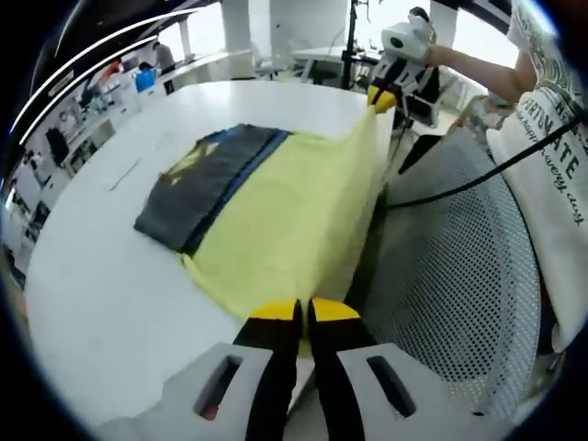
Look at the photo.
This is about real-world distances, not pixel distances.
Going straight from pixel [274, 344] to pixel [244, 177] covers 0.278 metres.
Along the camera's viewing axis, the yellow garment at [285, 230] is 0.250 metres out.
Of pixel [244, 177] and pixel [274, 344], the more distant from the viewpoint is pixel [244, 177].
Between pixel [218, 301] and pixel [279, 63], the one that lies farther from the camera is pixel [279, 63].
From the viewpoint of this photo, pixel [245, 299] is 0.195 metres away.
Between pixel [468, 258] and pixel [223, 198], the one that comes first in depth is pixel [468, 258].
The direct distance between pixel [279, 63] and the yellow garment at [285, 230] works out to 3.671 metres.
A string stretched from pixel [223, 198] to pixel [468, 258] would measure 0.303 metres.
